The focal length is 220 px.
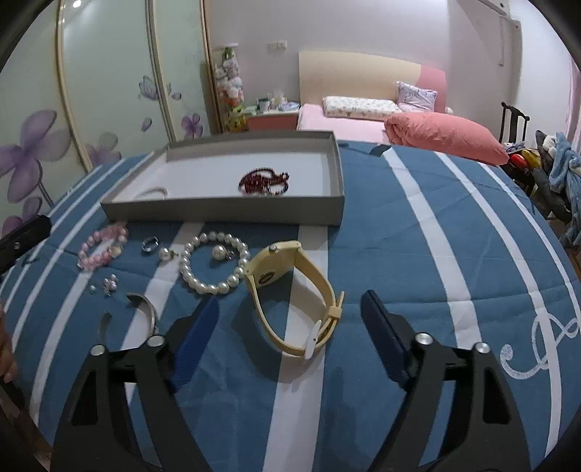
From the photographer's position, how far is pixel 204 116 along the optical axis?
71.96 inches

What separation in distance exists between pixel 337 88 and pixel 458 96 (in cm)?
137.3

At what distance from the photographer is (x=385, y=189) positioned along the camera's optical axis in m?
0.27

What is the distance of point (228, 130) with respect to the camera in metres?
2.02

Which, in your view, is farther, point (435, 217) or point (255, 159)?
point (255, 159)

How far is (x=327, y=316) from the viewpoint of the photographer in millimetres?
131

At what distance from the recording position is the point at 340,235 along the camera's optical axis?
0.21m

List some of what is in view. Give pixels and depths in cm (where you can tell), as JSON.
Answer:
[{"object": "silver ring", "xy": [150, 243]}, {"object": "dark red bead bracelet", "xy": [264, 182]}, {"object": "cloth-covered table", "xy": [418, 254], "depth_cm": 18.6}, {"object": "yellow watch", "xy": [294, 294], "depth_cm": 16.7}, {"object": "open silver cuff", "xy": [147, 309], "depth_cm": 15.8}, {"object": "pearl bracelet", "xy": [214, 267]}]

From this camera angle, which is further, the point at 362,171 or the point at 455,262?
the point at 362,171

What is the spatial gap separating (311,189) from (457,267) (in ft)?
0.62

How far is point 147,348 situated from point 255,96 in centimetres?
237.9

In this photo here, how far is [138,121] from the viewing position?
1039mm

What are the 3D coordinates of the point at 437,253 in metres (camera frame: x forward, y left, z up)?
(0.185, -0.144, -0.017)

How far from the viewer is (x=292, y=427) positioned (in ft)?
0.31

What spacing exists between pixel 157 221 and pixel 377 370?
0.28 meters

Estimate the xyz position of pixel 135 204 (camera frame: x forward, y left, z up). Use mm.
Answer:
(226, 189, 38)

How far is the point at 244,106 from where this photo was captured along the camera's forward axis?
6.447 ft

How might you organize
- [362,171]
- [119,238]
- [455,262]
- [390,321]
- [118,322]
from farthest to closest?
[362,171]
[119,238]
[455,262]
[118,322]
[390,321]
